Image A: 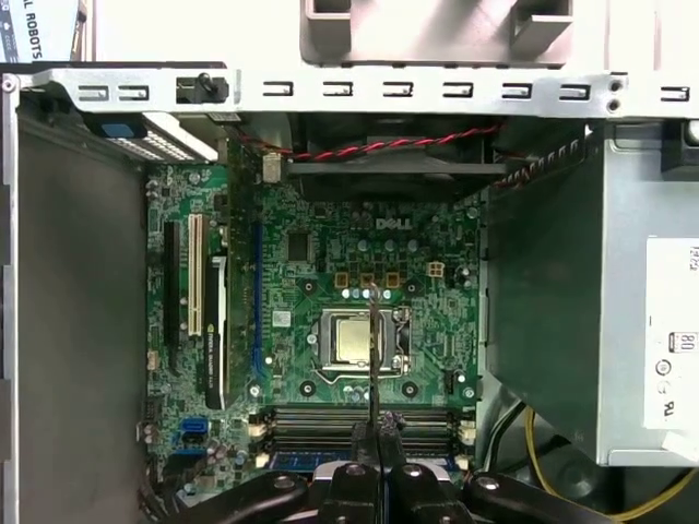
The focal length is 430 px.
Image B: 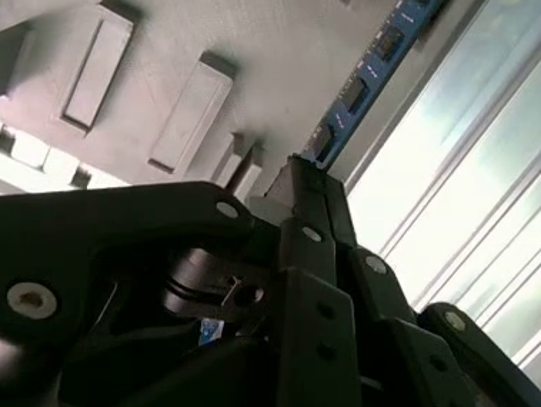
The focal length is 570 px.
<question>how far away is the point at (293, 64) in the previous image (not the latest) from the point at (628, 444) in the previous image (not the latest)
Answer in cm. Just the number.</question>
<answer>31.5</answer>
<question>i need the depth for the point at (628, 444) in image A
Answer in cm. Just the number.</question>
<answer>17.6</answer>
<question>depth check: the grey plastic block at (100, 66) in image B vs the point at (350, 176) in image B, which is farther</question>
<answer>point at (350, 176) in image B</answer>
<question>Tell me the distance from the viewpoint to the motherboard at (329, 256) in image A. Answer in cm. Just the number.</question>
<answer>31.8</answer>
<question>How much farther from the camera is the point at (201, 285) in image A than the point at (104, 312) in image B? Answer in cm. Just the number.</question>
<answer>20.5</answer>
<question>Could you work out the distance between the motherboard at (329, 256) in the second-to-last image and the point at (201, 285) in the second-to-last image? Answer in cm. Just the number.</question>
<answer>9.3</answer>
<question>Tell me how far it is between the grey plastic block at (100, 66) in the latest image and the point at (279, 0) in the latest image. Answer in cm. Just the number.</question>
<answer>8.1</answer>
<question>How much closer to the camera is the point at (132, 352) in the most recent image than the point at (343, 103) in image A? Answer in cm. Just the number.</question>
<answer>6.2</answer>
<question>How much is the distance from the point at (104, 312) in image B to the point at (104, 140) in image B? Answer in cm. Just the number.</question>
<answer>18.5</answer>
